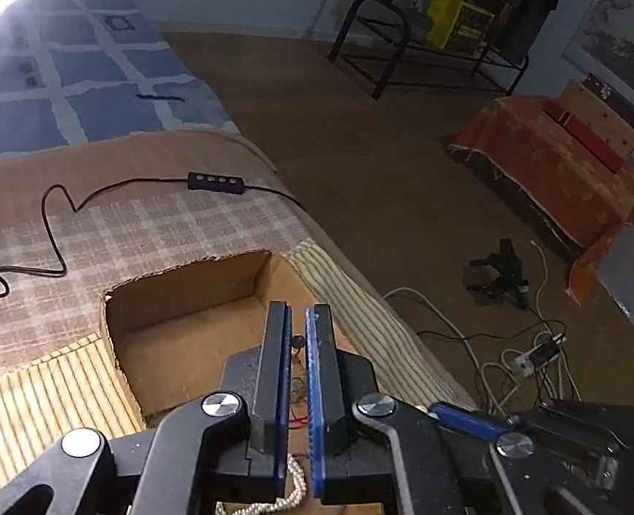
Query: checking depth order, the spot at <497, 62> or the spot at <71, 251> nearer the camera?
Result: The spot at <71, 251>
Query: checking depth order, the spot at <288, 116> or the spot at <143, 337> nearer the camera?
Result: The spot at <143, 337>
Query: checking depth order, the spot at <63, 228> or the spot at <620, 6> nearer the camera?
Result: The spot at <63, 228>
